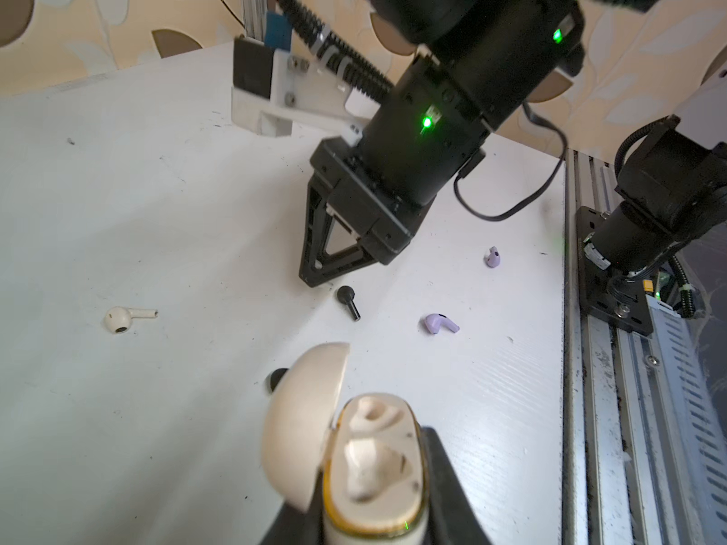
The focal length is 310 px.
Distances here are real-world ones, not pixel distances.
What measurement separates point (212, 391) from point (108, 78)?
514 mm

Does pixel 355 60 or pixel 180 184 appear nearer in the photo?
pixel 355 60

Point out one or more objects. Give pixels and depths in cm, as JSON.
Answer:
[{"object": "cream charging case", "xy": [377, 477], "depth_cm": 6.9}]

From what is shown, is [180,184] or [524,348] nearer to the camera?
[524,348]

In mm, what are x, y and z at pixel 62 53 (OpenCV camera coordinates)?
(-432, -295, 459)

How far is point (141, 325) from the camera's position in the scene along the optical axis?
9.44 inches

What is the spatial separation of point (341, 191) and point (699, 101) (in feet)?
1.032

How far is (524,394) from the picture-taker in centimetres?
24.6

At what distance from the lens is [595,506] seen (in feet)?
0.665

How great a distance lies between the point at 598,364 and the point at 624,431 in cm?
5.2

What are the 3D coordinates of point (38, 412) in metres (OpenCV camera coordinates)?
(-0.199, 0.080, 0.197)

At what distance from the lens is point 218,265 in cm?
28.5

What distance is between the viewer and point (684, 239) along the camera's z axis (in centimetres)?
27.6

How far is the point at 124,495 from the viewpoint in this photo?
0.177 metres

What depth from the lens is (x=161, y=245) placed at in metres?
0.291

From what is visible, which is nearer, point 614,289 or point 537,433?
point 537,433

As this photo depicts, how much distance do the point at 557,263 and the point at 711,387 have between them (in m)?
0.169

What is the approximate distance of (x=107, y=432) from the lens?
0.195 m
